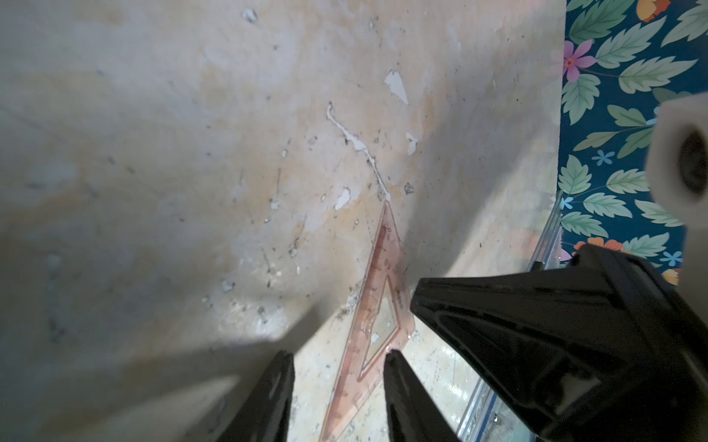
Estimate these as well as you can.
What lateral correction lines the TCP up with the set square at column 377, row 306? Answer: Roughly 1.9 centimetres right for the set square at column 377, row 306.
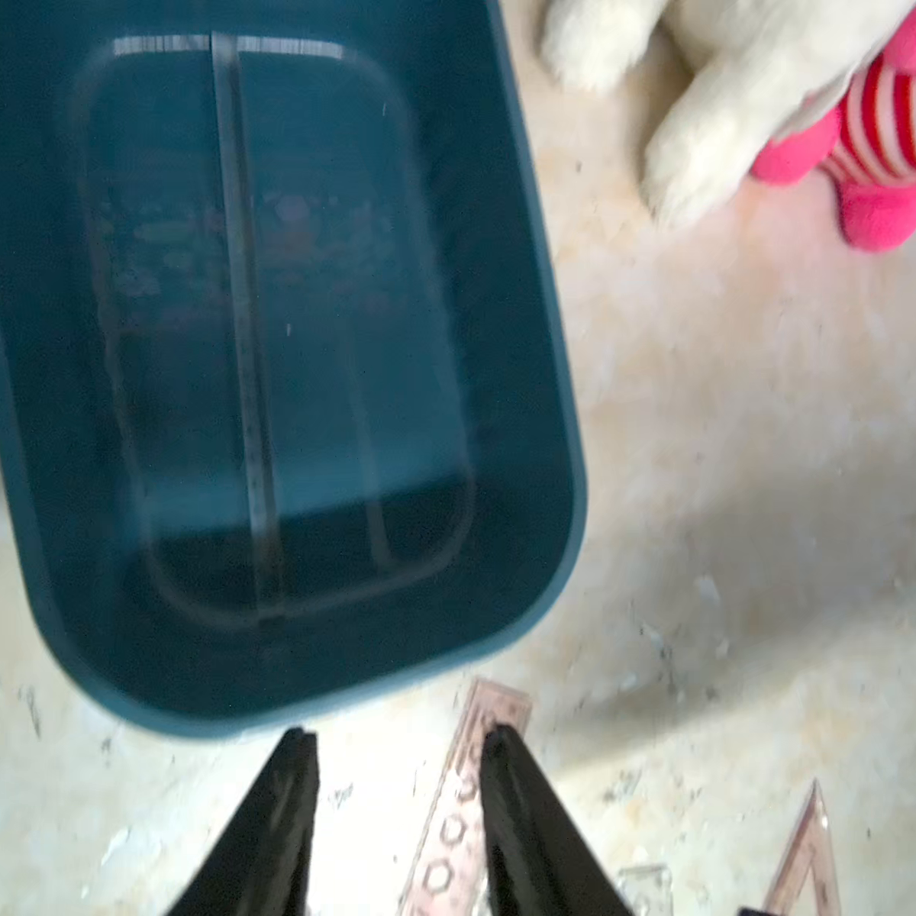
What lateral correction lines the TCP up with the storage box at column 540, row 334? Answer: Roughly 4.5 centimetres right for the storage box at column 540, row 334.
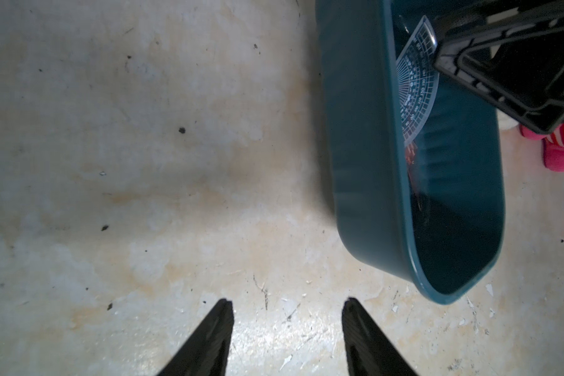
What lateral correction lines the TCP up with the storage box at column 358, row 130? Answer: Roughly 4.2 centimetres right for the storage box at column 358, row 130.
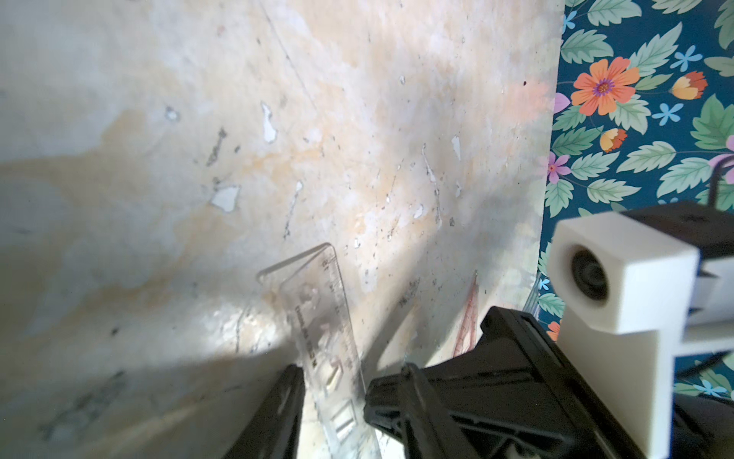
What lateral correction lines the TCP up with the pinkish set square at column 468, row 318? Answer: Roughly 11.1 centimetres right for the pinkish set square at column 468, row 318.
